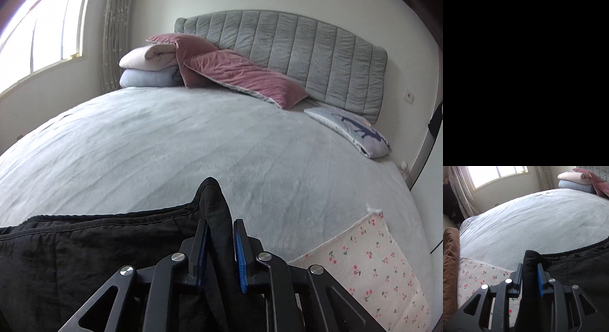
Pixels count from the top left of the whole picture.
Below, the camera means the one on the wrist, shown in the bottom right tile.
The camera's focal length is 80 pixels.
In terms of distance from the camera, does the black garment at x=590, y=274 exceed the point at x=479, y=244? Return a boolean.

false

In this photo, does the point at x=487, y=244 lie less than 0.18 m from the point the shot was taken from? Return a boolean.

false

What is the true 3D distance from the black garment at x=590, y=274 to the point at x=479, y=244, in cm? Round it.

37

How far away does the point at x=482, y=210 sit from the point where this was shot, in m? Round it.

1.39

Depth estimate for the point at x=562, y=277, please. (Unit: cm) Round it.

12

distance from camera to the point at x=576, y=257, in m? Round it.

0.14

